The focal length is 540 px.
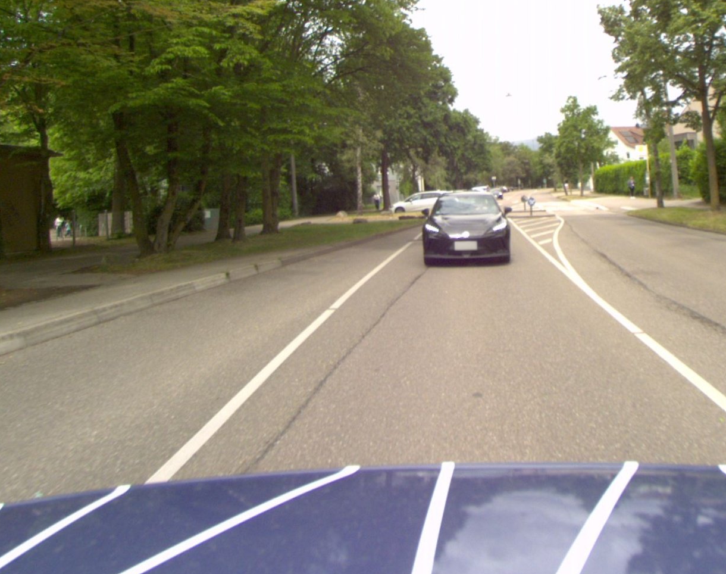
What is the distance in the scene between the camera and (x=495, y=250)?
36.8ft

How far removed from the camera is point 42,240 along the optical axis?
2228 cm

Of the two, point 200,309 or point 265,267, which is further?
point 265,267

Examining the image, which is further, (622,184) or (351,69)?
(622,184)

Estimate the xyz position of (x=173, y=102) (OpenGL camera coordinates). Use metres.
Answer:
(-4.01, 4.05, -12.08)

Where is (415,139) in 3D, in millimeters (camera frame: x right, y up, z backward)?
(3829, 10368, -36877)

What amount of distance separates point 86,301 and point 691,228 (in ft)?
54.3

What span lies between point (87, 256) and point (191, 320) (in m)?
12.6

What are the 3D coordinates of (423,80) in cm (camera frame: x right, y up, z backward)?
(229, 755, -1888)

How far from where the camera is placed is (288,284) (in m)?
10.6

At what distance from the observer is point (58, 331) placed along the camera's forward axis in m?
7.13

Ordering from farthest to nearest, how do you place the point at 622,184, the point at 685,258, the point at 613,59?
the point at 622,184 → the point at 613,59 → the point at 685,258

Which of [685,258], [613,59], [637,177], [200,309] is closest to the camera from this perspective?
[200,309]

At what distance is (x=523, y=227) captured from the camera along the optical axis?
2019 cm

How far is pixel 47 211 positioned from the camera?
64.8 feet

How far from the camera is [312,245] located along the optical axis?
17.5 m

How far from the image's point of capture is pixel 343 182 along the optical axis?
4915cm

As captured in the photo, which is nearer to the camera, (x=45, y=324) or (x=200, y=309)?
(x=45, y=324)

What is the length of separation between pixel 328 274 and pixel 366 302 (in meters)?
3.13

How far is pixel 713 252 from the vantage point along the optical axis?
36.9ft

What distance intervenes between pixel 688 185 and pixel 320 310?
3067cm

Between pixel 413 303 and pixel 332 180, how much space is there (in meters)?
40.2

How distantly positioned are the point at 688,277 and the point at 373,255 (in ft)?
25.3
